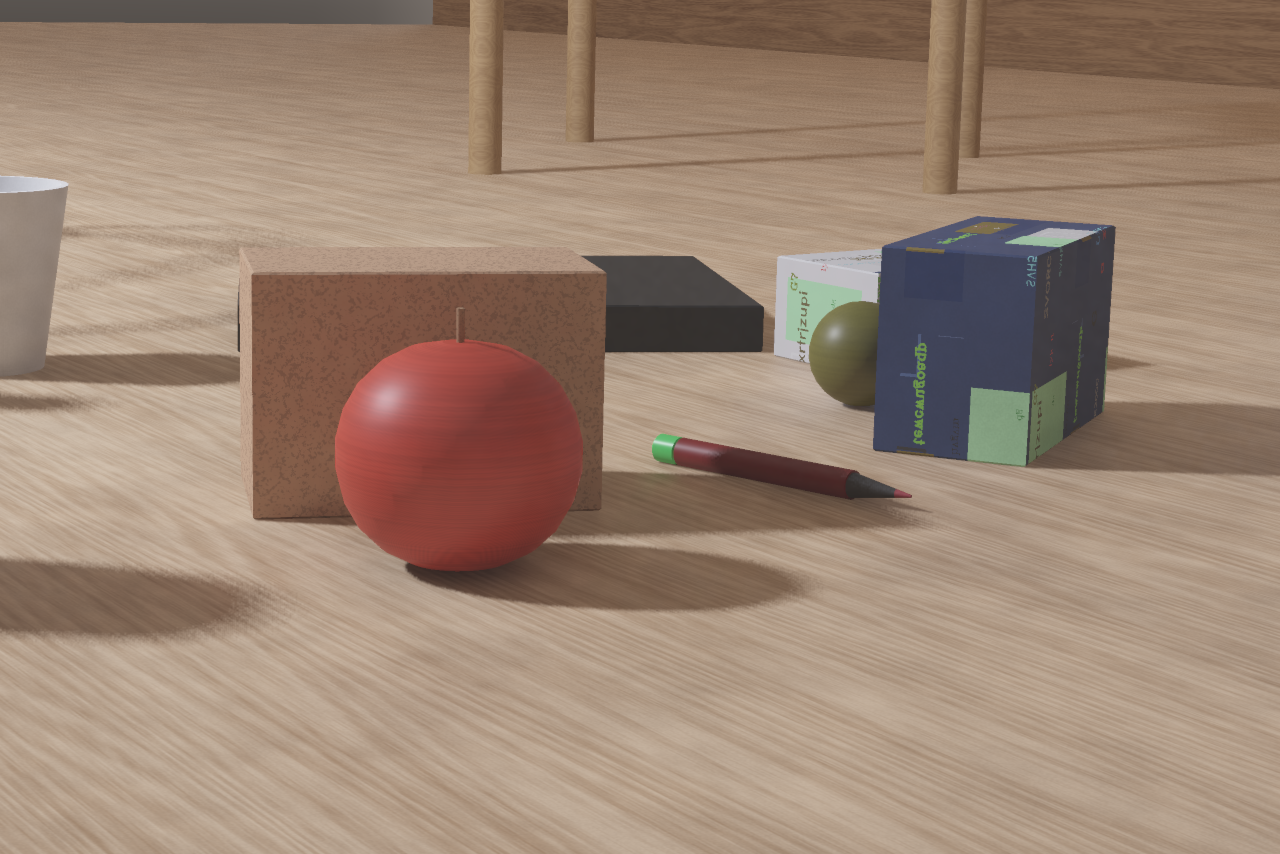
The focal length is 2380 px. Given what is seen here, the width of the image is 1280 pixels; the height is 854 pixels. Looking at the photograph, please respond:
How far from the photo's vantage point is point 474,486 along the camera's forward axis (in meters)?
0.68

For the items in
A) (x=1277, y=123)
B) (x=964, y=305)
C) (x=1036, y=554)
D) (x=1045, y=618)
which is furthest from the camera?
(x=1277, y=123)

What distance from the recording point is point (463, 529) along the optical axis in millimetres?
684

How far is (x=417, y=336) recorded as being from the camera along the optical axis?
77.0 cm

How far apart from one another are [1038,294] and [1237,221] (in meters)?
0.95

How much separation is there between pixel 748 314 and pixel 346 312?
38.5cm

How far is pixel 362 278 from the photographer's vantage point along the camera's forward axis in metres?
0.76

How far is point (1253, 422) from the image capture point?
3.221ft

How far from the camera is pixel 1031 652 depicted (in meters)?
0.64

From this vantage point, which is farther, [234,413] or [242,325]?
[234,413]

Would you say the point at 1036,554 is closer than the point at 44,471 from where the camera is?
Yes

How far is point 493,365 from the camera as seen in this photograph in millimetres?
693

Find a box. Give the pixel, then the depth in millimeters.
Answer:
[992,338], 878 millimeters

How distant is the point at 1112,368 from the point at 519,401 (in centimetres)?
49.0

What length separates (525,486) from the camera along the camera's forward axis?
68.5 cm

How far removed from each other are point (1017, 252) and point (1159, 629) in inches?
9.47

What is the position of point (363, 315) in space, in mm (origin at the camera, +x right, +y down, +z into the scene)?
(-89, -36, 765)

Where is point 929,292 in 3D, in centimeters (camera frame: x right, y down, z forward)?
(10.7, -5.0, 88.5)
